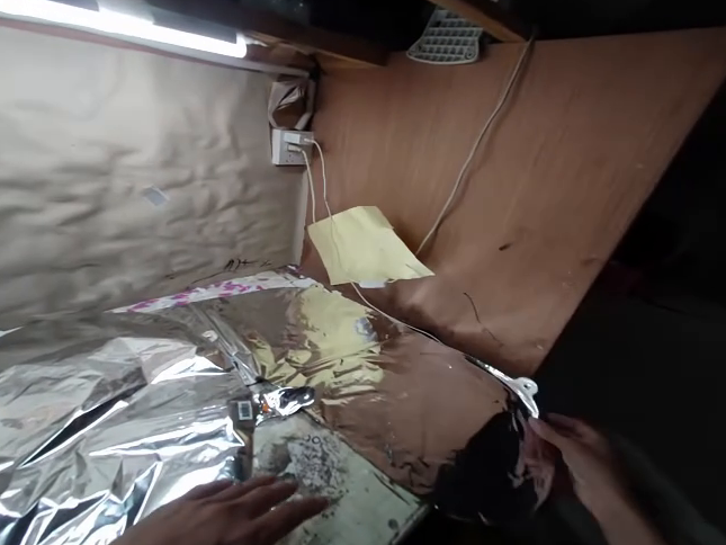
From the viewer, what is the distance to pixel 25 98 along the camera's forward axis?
34.1 cm

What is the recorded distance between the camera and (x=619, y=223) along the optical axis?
0.426m

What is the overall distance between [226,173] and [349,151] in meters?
0.236

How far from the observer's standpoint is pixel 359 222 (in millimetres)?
586

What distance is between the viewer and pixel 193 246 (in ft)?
2.213

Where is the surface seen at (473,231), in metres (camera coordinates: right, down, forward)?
(0.168, -0.086, 0.545)

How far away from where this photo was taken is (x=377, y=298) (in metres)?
0.742

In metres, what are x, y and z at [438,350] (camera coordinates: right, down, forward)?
(0.127, 0.173, 0.636)

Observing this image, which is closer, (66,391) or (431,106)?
(66,391)

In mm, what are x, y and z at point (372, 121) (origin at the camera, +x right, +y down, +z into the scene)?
(16, -349, 583)

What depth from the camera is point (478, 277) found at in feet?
1.912

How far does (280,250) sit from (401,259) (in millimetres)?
370

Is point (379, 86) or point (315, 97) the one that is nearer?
point (379, 86)

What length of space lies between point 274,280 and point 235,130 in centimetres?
42.8

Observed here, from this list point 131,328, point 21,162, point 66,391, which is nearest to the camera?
point 21,162

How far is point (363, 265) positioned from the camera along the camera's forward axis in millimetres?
717

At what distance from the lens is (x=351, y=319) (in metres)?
0.719

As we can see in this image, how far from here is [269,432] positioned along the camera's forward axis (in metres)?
0.449

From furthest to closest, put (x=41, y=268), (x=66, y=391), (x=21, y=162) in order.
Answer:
(x=41, y=268), (x=66, y=391), (x=21, y=162)

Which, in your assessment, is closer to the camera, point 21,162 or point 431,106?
point 21,162

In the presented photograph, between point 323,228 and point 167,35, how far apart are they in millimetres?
469

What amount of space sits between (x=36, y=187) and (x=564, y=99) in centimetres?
67.7

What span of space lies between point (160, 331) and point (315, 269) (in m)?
0.369
